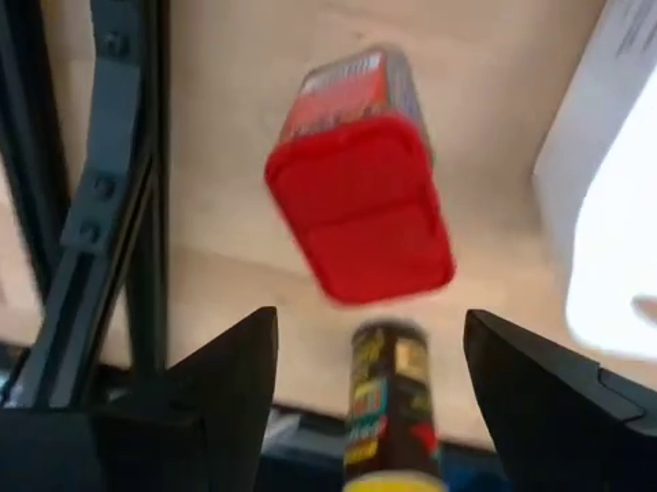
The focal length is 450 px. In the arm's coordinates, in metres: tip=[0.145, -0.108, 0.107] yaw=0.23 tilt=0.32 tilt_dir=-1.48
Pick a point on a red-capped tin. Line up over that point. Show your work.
Red-capped tin: at (360, 185)
Going straight down, the gripper lands at: (358, 238)
Gap right in the picture: about -0.001 m
Gap up in the picture: about 0.020 m
Picture right, in the arm's axes = (cos(yaw), sin(yaw)) = (cos(0.23), sin(0.23)) = (0.974, 0.228)
Picture up, in the arm's axes = (-sin(yaw), cos(yaw)) = (-0.228, 0.974)
Move = gap right * picture right + gap up * picture up = -0.001 * (0.974, 0.228) + 0.020 * (-0.228, 0.974) = (-0.006, 0.019) m
New position = tip + move = (0.145, -0.108) + (-0.006, 0.019) = (0.139, -0.089) m
Length of the move = sqrt((-0.006)^2 + 0.019^2) = 0.01992 m
Lined up to begin with (within 0.02 m)? 0.01992 < 0.02, so yes
